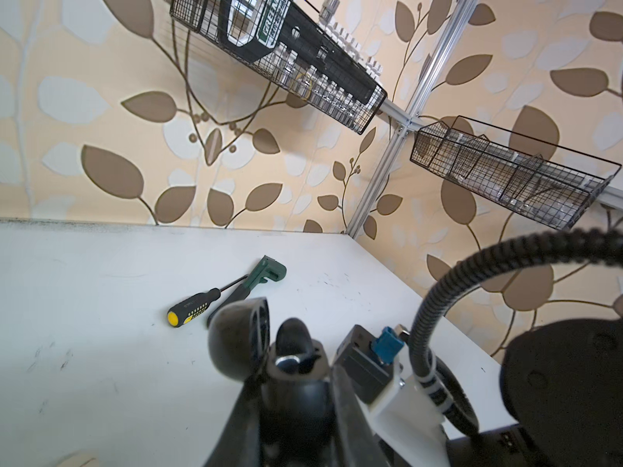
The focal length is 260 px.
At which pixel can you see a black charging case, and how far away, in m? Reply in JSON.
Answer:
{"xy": [367, 364], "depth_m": 0.167}

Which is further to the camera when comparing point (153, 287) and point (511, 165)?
point (511, 165)

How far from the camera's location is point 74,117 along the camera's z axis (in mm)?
390

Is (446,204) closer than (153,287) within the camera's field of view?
No

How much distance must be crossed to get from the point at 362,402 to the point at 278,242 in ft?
1.81

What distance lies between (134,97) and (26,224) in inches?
9.95

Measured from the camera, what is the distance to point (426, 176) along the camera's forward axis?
2.794 ft

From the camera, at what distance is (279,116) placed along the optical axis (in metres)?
0.61

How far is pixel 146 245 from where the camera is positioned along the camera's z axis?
463mm

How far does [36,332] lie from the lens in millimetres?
271

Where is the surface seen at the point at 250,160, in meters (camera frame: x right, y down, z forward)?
(-0.146, -0.164, 0.617)

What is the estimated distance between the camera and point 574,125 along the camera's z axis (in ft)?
2.04

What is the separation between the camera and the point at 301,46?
394 mm

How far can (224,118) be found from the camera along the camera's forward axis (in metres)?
0.53

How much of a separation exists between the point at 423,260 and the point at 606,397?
0.79 m

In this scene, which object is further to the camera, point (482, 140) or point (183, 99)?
point (482, 140)

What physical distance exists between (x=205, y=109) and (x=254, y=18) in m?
0.21

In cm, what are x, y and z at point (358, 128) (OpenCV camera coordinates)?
(9.7, -20.5, 54.7)
